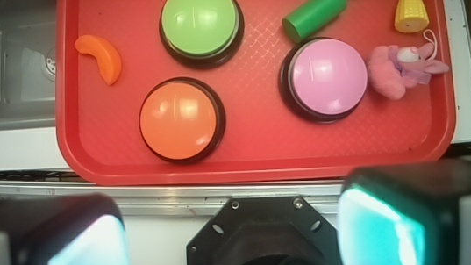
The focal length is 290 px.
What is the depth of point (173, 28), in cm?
27.7
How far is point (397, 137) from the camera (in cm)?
29.9
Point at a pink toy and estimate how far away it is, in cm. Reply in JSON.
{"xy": [396, 68], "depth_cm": 27.9}
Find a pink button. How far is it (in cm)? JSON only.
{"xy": [326, 77], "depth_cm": 27.0}
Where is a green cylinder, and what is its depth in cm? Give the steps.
Location: (313, 14)
Edges: (306, 2), (324, 26)
Size in the image = √((324 − 306)² + (26 − 2)²) = 30 px
Real size ≈ 3.0 cm
Depth = focal length × real size ÷ size in the image = 290 × 3.0 ÷ 30 = 29.0 cm
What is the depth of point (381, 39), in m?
0.305
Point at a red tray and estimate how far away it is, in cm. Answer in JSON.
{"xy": [85, 149], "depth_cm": 29.8}
